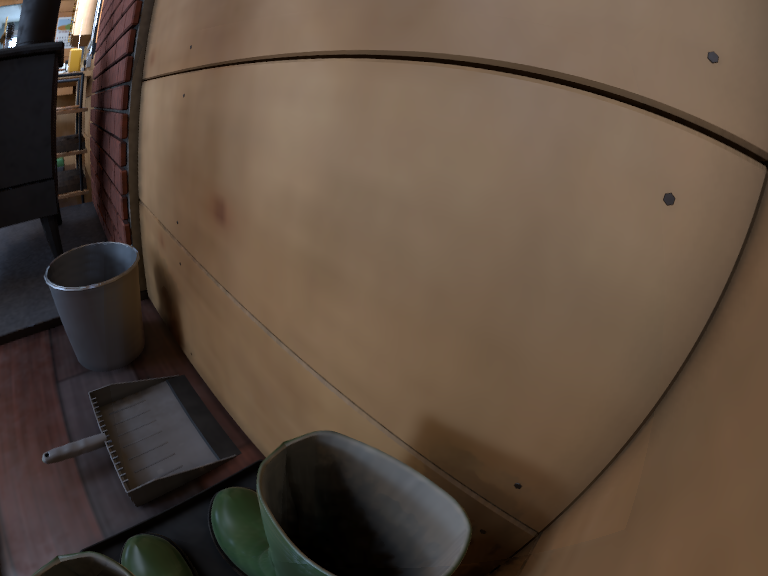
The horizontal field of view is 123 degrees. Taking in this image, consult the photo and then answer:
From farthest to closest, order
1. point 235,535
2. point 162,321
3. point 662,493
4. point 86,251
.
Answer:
1. point 162,321
2. point 86,251
3. point 235,535
4. point 662,493

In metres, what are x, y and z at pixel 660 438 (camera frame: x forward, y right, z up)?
(0.127, 0.135, -0.074)

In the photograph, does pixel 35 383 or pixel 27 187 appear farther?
pixel 27 187

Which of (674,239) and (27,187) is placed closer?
(674,239)

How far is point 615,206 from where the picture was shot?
0.151 m

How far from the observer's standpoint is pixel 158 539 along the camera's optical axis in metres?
0.328

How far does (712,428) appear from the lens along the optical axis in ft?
0.269

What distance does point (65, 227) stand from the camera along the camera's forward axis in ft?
3.544

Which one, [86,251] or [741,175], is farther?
[86,251]

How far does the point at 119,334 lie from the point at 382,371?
62.9 cm

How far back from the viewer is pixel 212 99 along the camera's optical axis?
0.382 metres

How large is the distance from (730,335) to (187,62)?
668 millimetres

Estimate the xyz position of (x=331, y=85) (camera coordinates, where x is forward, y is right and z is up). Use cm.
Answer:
(25.1, -4.2, 16.1)

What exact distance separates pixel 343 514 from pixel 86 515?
46.7 cm

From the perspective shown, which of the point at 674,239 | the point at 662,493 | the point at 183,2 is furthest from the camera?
the point at 183,2

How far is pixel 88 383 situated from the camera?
0.557 metres

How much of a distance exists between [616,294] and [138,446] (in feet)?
2.293

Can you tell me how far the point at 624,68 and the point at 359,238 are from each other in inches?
8.43

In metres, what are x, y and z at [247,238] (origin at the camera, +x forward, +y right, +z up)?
(0.387, -0.157, 0.057)

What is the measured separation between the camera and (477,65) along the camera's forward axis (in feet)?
0.609

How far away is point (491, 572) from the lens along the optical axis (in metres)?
0.273

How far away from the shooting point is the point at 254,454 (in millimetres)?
551

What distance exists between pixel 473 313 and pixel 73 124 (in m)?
3.590
